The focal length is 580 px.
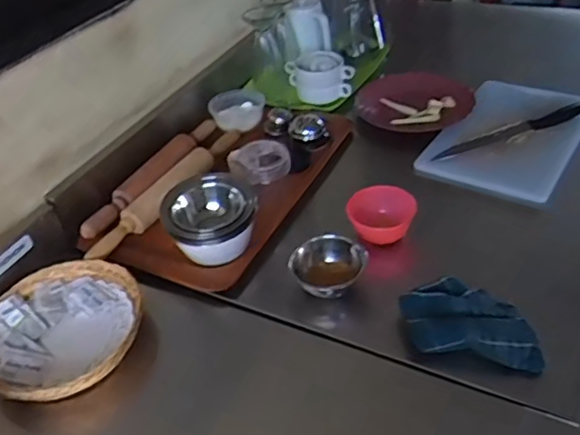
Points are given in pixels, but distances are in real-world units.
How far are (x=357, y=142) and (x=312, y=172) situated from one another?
0.133 metres

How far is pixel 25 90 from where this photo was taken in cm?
86.9

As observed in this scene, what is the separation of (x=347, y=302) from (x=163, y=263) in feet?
0.943

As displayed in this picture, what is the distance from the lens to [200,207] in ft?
2.866

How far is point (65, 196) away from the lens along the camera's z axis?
96.4 cm

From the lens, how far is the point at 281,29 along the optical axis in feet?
4.084

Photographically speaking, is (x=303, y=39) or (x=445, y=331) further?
(x=303, y=39)

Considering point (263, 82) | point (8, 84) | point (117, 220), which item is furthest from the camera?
point (263, 82)

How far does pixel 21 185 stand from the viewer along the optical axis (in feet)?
2.920

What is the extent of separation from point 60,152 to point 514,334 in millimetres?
736

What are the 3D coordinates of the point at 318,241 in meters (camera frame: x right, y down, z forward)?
(0.042, 0.035, 0.854)

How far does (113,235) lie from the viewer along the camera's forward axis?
0.919 meters

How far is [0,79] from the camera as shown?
0.836 meters

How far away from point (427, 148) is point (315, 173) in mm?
216

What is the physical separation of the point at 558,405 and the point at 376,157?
3.525ft

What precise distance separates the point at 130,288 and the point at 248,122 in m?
0.467

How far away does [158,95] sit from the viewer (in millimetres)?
1086

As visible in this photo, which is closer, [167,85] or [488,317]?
[488,317]

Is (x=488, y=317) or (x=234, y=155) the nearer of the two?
(x=488, y=317)

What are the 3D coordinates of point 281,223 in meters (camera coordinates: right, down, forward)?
(-0.014, 0.011, 1.005)

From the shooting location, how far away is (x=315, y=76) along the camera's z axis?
1194 millimetres

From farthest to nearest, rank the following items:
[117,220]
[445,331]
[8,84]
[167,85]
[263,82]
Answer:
1. [263,82]
2. [167,85]
3. [117,220]
4. [8,84]
5. [445,331]

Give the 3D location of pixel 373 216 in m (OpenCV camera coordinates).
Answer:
(0.135, -0.002, 0.937)
